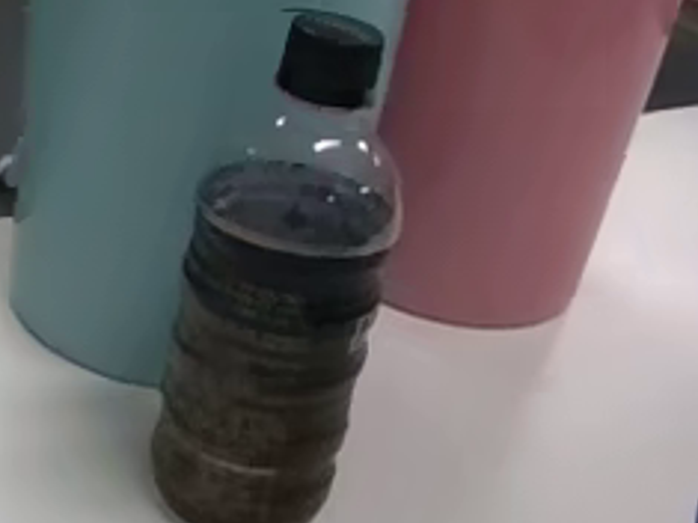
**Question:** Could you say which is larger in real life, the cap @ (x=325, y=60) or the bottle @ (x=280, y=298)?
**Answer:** The bottle

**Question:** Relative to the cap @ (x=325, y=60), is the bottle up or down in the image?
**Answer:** Down

